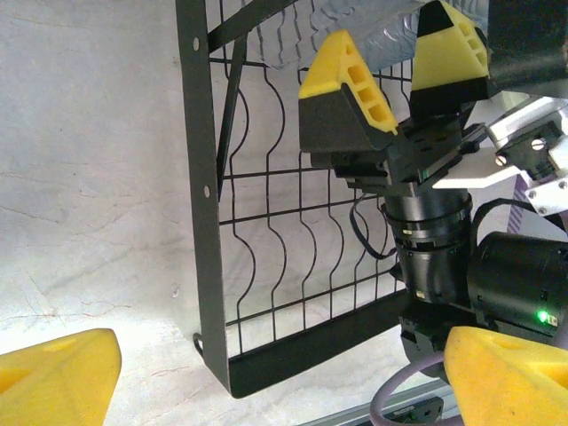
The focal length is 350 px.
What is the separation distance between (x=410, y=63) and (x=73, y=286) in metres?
0.40

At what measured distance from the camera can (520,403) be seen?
6.6 centimetres

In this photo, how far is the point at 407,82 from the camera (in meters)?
0.39

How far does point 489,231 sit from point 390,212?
1.410ft

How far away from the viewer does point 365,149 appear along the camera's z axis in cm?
18.2

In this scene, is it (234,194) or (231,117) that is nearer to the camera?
(231,117)

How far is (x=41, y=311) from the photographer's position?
0.24m

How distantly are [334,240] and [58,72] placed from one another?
0.949 ft

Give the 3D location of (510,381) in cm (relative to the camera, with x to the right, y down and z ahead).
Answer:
(4.6, 3.3, 6.9)

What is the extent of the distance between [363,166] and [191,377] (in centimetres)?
24.5

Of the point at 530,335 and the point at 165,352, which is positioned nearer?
the point at 530,335

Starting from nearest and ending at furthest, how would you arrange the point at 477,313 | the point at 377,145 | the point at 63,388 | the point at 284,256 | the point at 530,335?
the point at 63,388 → the point at 377,145 → the point at 530,335 → the point at 477,313 → the point at 284,256

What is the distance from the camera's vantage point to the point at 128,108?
0.26 m

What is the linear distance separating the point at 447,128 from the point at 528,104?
0.07 m

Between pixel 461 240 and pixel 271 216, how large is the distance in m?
0.17

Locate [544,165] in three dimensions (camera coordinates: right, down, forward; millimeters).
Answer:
(129, -24, 167)

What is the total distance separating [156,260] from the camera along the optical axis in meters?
0.28

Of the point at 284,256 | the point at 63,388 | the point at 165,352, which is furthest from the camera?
the point at 284,256

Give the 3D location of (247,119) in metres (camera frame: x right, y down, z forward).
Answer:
(-0.028, -0.083, 0.306)

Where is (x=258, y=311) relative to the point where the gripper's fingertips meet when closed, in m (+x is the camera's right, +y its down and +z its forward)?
(-0.021, 0.061, 0.251)

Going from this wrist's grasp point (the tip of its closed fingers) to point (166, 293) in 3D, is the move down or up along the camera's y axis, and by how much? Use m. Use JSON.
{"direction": "down", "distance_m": 0.031}

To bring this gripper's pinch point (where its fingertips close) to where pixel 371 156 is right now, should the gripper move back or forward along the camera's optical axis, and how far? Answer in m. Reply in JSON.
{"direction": "forward", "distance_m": 0.097}

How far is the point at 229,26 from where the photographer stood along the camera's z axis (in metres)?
0.19

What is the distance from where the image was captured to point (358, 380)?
1.462ft

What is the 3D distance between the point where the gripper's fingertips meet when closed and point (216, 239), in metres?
0.15

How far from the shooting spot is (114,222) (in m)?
0.26

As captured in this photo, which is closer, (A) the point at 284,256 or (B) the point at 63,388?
(B) the point at 63,388
